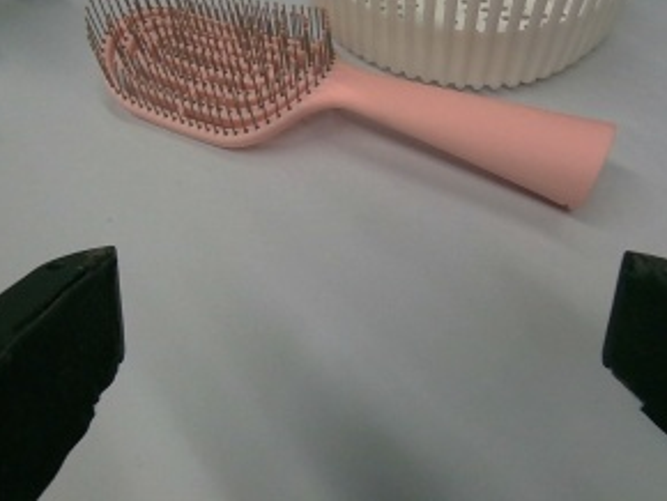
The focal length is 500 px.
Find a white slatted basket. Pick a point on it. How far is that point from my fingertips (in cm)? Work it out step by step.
Where the fingertips would meet: pixel (351, 254), depth ≈ 11.2 cm
White slatted basket: pixel (477, 19), depth ≈ 18.4 cm
Forward = object depth - fingertip depth = 18.4 - 11.2 = 7.2 cm
Right of the fingertips ≈ 5.2 cm
Down from the fingertips ≈ -8.3 cm
Distance = sqrt(forward^2 + right^2 + down^2) = sqrt(7.2^2 + 5.2^2 + (-8.3)^2) = 12.2 cm
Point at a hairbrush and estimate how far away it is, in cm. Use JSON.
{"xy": [221, 67], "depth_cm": 22.5}
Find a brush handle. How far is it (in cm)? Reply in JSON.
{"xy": [537, 148], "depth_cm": 16.6}
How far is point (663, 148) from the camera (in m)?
0.187
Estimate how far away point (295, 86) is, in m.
0.205
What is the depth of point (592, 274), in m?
0.161
